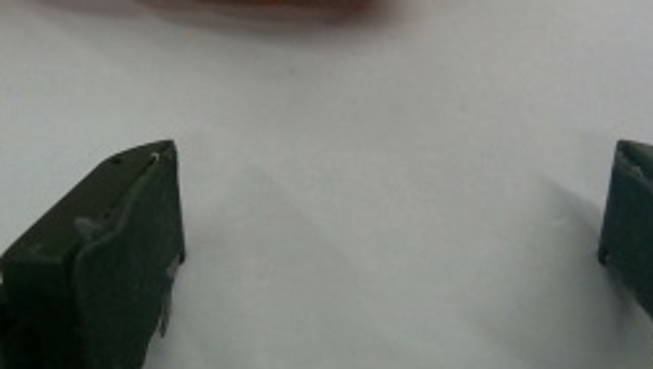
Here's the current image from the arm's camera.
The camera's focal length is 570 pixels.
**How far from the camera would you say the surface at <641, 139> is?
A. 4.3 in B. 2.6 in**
A

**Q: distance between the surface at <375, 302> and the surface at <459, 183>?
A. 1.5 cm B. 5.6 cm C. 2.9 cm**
C

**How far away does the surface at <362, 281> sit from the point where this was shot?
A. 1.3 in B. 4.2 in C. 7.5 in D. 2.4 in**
B

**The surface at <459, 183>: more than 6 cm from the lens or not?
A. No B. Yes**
B

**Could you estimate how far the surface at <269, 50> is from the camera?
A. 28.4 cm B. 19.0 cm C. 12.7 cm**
C

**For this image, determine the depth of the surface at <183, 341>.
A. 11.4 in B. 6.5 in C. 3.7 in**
C

